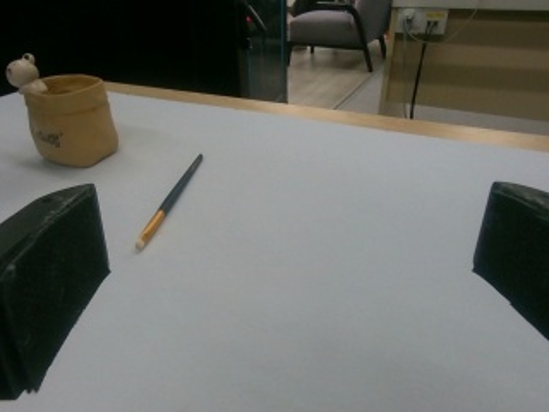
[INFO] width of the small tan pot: 80 millimeters
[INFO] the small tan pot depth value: 355 millimeters
